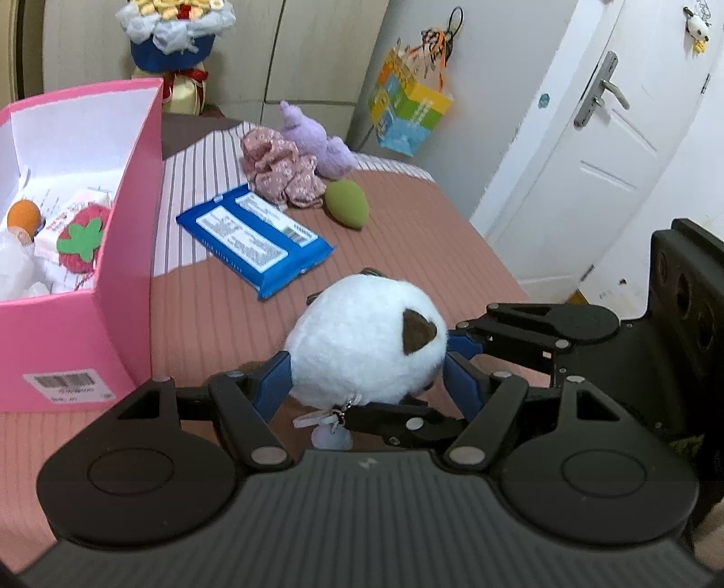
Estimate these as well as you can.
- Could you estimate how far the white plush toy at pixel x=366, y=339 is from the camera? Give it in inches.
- Somewhere near 5.6 in.
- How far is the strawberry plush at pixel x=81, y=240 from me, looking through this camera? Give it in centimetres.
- It's roughly 18.7 cm from the lens.
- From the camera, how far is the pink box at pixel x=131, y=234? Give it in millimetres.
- 162 mm.
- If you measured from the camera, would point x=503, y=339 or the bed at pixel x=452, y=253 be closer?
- The closer one is point x=503, y=339.
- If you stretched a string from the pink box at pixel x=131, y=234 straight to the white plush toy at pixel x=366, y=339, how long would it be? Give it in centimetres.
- It comes to 14.7 cm.
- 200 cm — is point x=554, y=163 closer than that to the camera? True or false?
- True.
